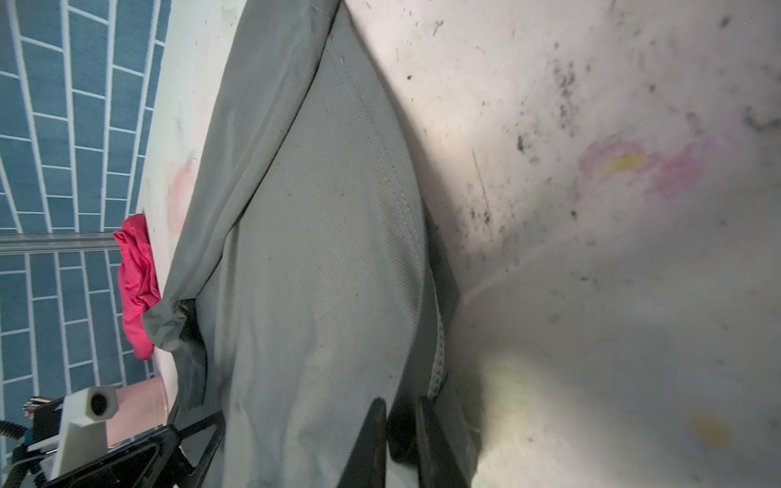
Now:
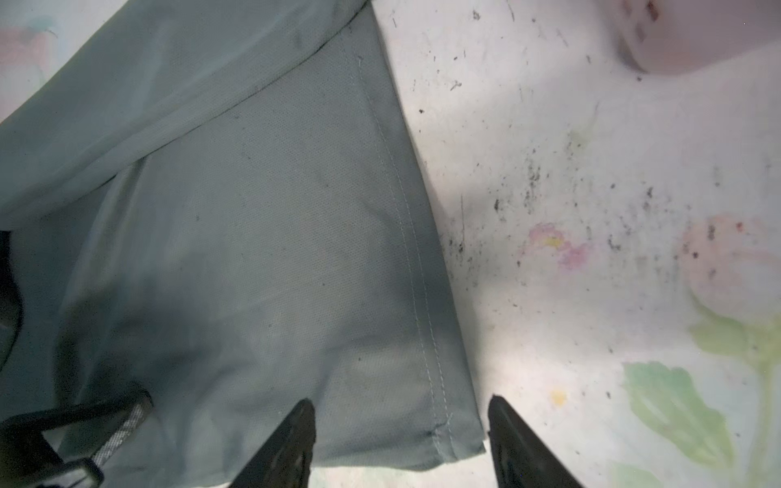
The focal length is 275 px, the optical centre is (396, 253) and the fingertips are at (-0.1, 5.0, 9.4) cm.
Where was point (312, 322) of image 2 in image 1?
[352, 335]
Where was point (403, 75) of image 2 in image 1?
[386, 51]
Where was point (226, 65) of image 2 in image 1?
[260, 123]
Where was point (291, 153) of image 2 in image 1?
[313, 175]
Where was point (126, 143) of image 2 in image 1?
[222, 214]
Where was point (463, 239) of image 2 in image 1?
[487, 205]
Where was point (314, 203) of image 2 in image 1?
[336, 215]
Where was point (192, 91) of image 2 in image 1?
[246, 155]
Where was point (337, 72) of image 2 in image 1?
[331, 82]
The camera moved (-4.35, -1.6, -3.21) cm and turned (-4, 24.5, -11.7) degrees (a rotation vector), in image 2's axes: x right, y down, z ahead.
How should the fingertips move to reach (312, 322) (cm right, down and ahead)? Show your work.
Same point in image 1: (352, 335)
Lens distortion: small
Without the rotation = (352, 335) rotated by (4, -24.5, 11.7) degrees = (198, 302)
Shift in x = 198 - 312 = -114 px
Pixels from centre = 198 - 396 = -198 px
Depth = (focal length * move right - pixels from centre * move ahead) / shift = (275 * (-4.35) - (-198) * (-3.21)) / (-114) = (-1196.25 - 635.58) / (-114) = -1831.83 / (-114) = 16.1 cm
Right of the camera: about -4.9 cm
Down from the camera: about 3.8 cm
From the fingertips = (right, down, depth) - fingertips = (-4.9, 3.8, 16.1) - (-0.1, 5.0, 9.4) = (-4.8, -1.2, 6.7) cm
Between the fingers? no
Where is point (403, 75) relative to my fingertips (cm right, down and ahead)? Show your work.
Same point in image 1: (386, 51)
Lens distortion: small
Without the rotation = (386, 51) rotated by (4, -24.5, 11.7) degrees = (307, -9)
Shift in x = 307 - 403 = -96 px
Pixels from centre = 307 - 396 = -89 px
Depth = (focal length * move right - pixels from centre * move ahead) / shift = (275 * (-4.35) - (-89) * (-3.21)) / (-96) = (-1196.25 - 285.69) / (-96) = -1481.94 / (-96) = 15.4 cm
Right of the camera: about 0.4 cm
Down from the camera: about -9.3 cm
From the fingertips = (right, down, depth) - fingertips = (0.4, -9.3, 15.4) - (-0.1, 5.0, 9.4) = (0.5, -14.3, 6.0) cm
Between the fingers? no
